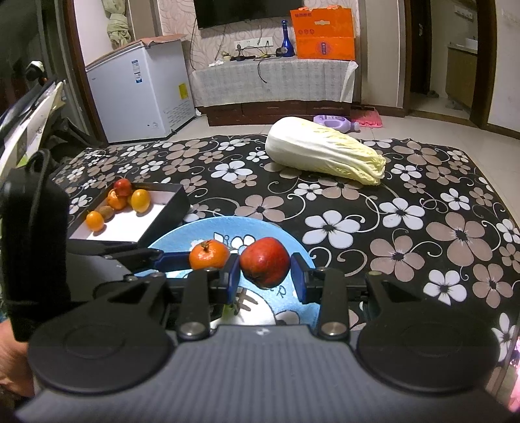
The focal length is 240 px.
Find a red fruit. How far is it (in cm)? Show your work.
Position in the image: (266, 260)
Edges: (252, 243), (279, 284)
Apparent size = sqrt((279 - 252)**2 + (284 - 243)**2) = 49 px
Real size ~ 2.9 cm
Distance = focal length * real size / apparent size = 240 * 2.9 / 49 = 14.2 cm
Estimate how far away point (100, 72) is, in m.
1.555
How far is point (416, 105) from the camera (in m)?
2.027
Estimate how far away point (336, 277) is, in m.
0.090
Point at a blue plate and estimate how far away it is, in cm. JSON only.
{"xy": [277, 306], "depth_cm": 21.9}
